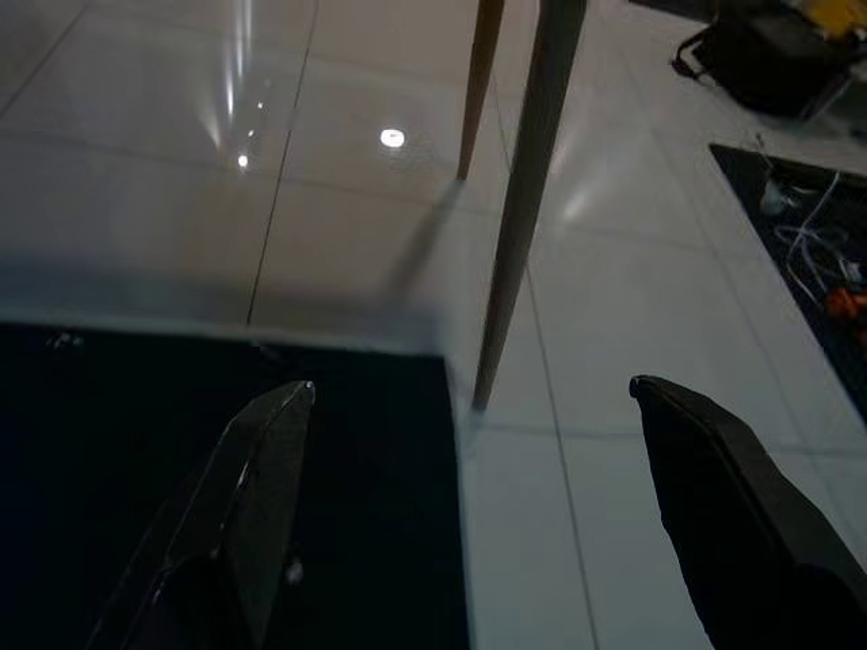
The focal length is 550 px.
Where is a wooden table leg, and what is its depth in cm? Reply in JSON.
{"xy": [522, 230], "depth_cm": 68.0}
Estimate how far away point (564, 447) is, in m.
0.938
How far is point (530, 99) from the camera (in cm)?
58.5
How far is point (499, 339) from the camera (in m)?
0.828
